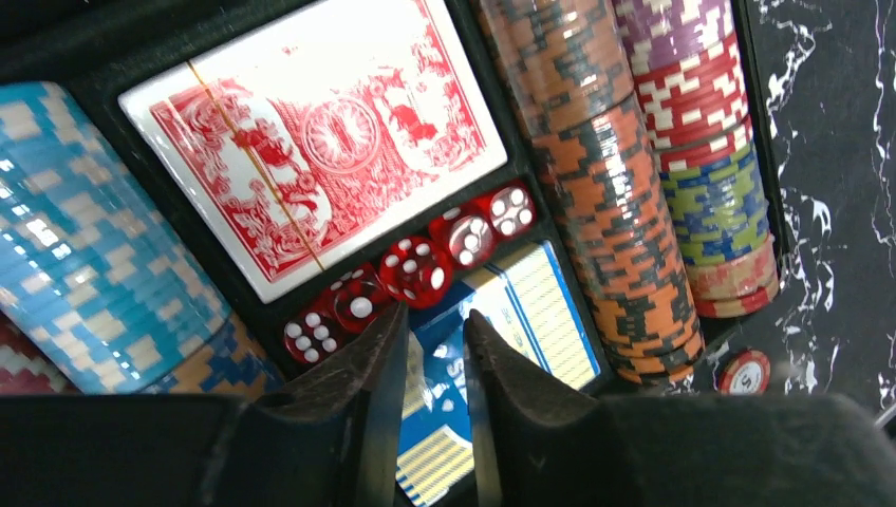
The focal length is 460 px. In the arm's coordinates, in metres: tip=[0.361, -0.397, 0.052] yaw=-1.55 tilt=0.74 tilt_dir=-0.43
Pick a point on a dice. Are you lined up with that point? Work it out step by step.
Dice: pixel (412, 269)
Where the gripper would land if lowered straight down: (429, 309)
Error right in the picture ≈ -0.006 m
Error up in the picture ≈ 0.014 m
Picture right, in the arm's axes = (cos(yaw), sin(yaw)) = (cos(-1.55), sin(-1.55)) = (0.021, -1.000)
Picture up, in the arm's axes = (-sin(yaw), cos(yaw)) = (1.000, 0.021)
Move = error right × picture right + error up × picture up = -0.006 × (0.021, -1.000) + 0.014 × (1.000, 0.021) = (0.014, 0.006) m
Target = tip + move = (0.361, -0.397) + (0.014, 0.006) = (0.375, -0.391) m
Length of the move = √(0.014² + 0.006²) = 0.015 m
Lined up (within 0.02 m)? 0.015 < 0.02, so yes
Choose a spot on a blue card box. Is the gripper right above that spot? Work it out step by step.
Blue card box: pixel (528, 306)
Where the gripper would land if lowered straight down: (429, 309)
Error right in the picture ≈ 0.038 m
Error up in the picture ≈ -0.004 m
Picture right, in the arm's axes = (cos(yaw), sin(yaw)) = (cos(-1.55), sin(-1.55)) = (0.021, -1.000)
Picture up, in the arm's axes = (-sin(yaw), cos(yaw)) = (1.000, 0.021)
Move = error right × picture right + error up × picture up = 0.038 × (0.021, -1.000) + (-0.004) × (1.000, 0.021) = (-0.003, -0.038) m
Target = tip + move = (0.361, -0.397) + (-0.003, -0.038) = (0.358, -0.435) m
Length of the move = √((-0.003)² + (-0.038)²) = 0.038 m
Lined up (within 0.02 m)? 0.038 ≥ 0.02, so no
